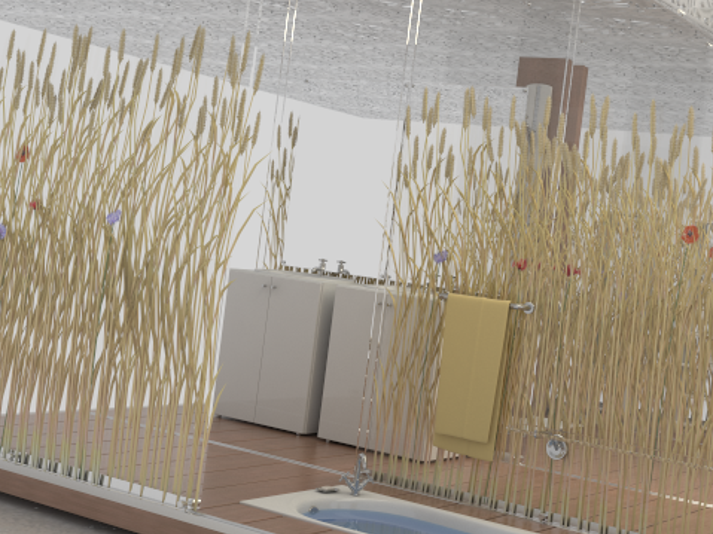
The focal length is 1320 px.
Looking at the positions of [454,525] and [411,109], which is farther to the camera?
[411,109]

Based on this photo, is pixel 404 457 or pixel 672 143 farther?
pixel 404 457

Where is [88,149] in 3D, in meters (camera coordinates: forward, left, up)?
(5.00, 1.02, 0.45)

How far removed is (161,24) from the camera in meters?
4.84

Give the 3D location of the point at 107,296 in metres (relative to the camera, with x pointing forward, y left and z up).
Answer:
(4.91, 0.92, -0.11)

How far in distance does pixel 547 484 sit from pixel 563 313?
2.24 ft

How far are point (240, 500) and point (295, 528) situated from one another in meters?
0.42

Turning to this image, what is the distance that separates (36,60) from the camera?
204 inches

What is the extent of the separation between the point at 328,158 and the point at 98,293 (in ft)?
8.87

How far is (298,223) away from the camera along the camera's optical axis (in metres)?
7.50

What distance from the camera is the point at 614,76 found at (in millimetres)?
5200

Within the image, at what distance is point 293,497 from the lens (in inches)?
203

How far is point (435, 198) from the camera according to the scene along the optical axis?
5611 mm

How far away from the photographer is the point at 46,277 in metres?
5.09

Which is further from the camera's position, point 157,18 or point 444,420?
point 444,420

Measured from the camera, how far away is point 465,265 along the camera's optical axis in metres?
5.52

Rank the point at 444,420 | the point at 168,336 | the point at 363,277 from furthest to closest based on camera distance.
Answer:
the point at 363,277
the point at 444,420
the point at 168,336

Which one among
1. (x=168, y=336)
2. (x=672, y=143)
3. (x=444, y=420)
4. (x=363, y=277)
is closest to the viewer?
(x=168, y=336)

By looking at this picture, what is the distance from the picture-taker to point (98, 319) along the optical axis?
16.2ft

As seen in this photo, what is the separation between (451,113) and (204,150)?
1323mm

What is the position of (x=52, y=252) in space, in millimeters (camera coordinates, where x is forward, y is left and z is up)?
(5078, 1169, 58)

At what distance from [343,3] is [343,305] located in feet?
6.09

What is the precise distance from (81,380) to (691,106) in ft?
8.31
